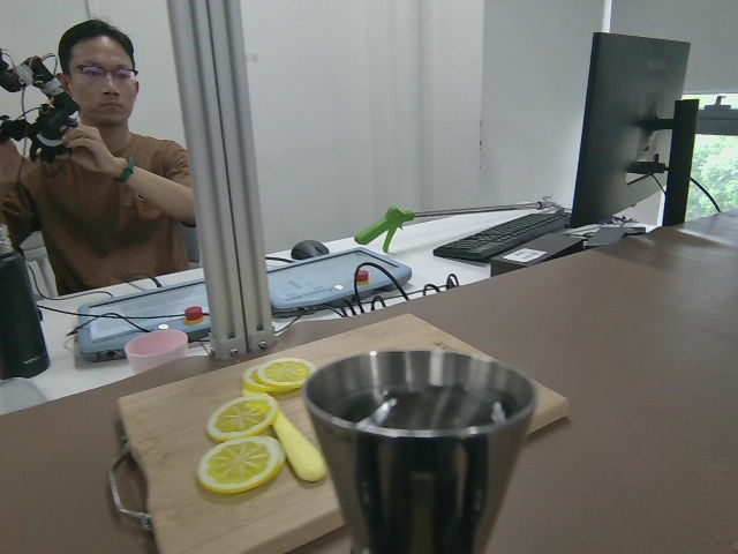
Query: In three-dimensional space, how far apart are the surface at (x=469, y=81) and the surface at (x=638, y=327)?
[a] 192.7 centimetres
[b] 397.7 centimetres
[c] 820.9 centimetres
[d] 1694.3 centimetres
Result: a
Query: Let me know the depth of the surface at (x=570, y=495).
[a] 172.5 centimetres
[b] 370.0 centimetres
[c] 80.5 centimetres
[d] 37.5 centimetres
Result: d
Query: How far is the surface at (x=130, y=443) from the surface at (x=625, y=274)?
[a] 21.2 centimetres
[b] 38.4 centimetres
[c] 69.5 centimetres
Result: c
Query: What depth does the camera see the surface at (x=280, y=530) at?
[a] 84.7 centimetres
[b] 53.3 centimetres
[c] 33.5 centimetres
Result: c
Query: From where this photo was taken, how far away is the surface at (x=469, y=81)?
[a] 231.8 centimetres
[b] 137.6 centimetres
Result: a
